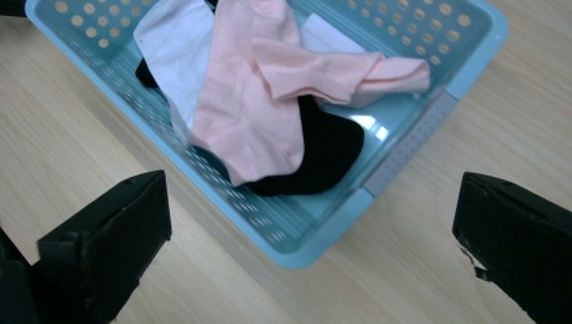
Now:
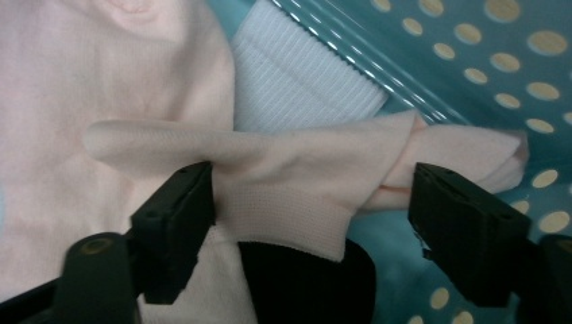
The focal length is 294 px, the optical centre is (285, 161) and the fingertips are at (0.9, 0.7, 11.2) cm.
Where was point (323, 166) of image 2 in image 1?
[341, 67]
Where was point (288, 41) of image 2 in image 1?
[323, 29]
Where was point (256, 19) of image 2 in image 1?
[310, 21]
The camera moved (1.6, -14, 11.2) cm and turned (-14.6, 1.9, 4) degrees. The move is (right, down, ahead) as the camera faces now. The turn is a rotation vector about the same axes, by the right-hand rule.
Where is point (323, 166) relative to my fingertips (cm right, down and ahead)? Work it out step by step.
Same point in image 1: (341, 67)
Lens distortion: small
With the camera's turn undone = (341, 67) rotated by (14.6, -1.9, -4) degrees = (327, -28)
Shift in y = -28 - 166 = -194 px
Pixels from centre = -28 - 161 = -189 px
Depth = (focal length * move down - pixels from centre * move ahead) / shift = (294 * (-14) - (-189) * 11.2) / (-194) = (-4116 - (-2116.8)) / (-194) = -1999.2 / (-194) = 10.3 cm
Right of the camera = (x - centre x) * depth / focal length = (323 - 285) * 10.3 / 294 = 1.3 cm
Down from the camera = (y - centre y) * depth / focal length = (166 - 161) * 10.3 / 294 = 0.2 cm
From the fingertips = (right, down, depth) - fingertips = (1.3, 0.2, 10.3) - (0.9, 0.7, 11.2) = (0.4, -0.5, -0.9) cm
Would closing now pinch that exact spot? yes
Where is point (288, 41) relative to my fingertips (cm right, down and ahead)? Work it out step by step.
Same point in image 1: (323, 29)
Lens distortion: small
With the camera's turn undone = (323, 29) rotated by (14.6, -1.9, -4) degrees = (305, -77)
Shift in y = -77 - 41 = -118 px
Pixels from centre = -77 - 161 = -238 px
Depth = (focal length * move down - pixels from centre * move ahead) / shift = (294 * (-14) - (-238) * 11.2) / (-118) = (-4116 - (-2665.6)) / (-118) = -1450.4 / (-118) = 12.3 cm
Right of the camera = (x - centre x) * depth / focal length = (288 - 285) * 12.3 / 294 = 0.1 cm
Down from the camera = (y - centre y) * depth / focal length = (41 - 161) * 12.3 / 294 = -5.0 cm
From the fingertips = (right, down, depth) - fingertips = (0.1, -5.0, 12.3) - (0.9, 0.7, 11.2) = (-0.8, -5.7, 1.1) cm
Would closing now pinch that exact spot? no
